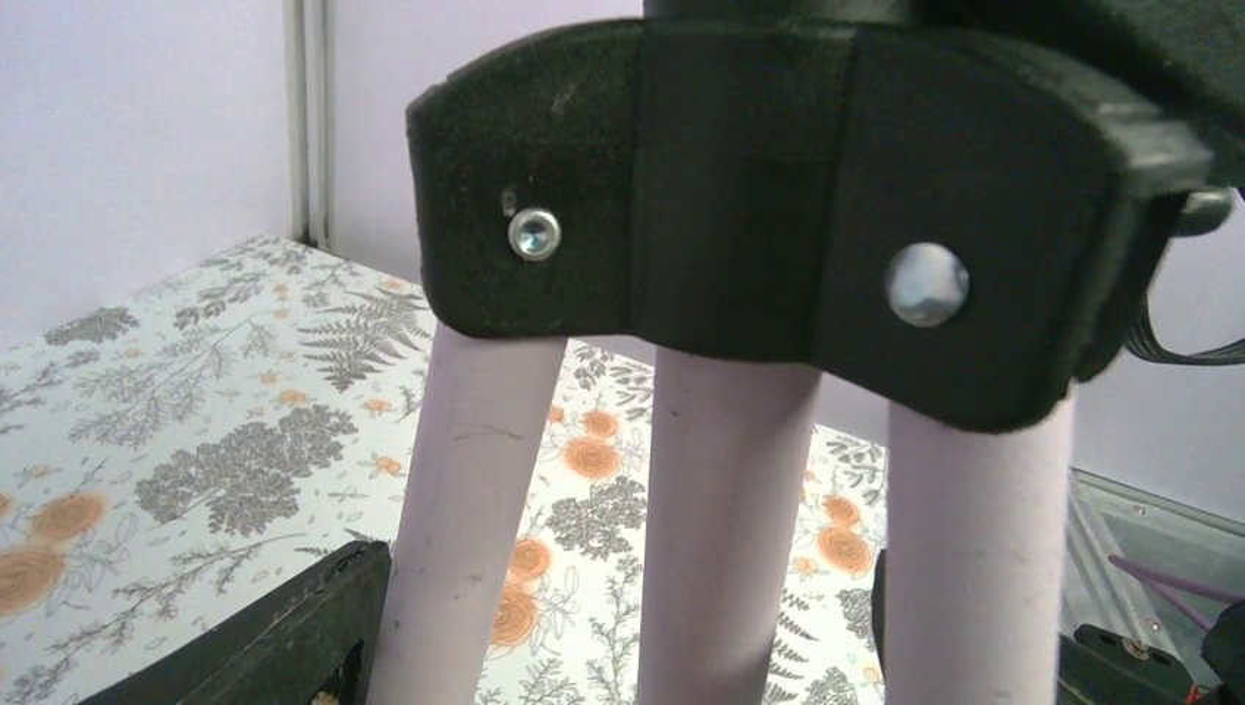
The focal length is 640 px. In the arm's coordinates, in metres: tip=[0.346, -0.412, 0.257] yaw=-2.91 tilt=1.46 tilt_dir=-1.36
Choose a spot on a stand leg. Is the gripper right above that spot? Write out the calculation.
Stand leg: pixel (491, 378)
Going straight down, the gripper lands: below the image
Offset right in the image ~ -0.024 m
Offset up in the image ~ -0.009 m, after correcting for the viewing angle (in raw pixels, the point is above the landing spot)
Image right, in the arm's axes = (cos(yaw), sin(yaw)) = (cos(-2.91), sin(-2.91)) = (-0.973, -0.230)
Image up, in the arm's axes = (-sin(yaw), cos(yaw)) = (0.230, -0.973)
Move = offset right * image right + offset up * image up = -0.024 * (-0.973, -0.230) + (-0.009) * (0.230, -0.973) = (0.021, 0.014) m
New position = tip + move = (0.346, -0.412) + (0.021, 0.014) = (0.367, -0.398) m
Length of the move = sqrt(0.021**2 + 0.014**2) = 0.025 m
Lined up (within 0.02 m)? 0.025 >= 0.02, so no
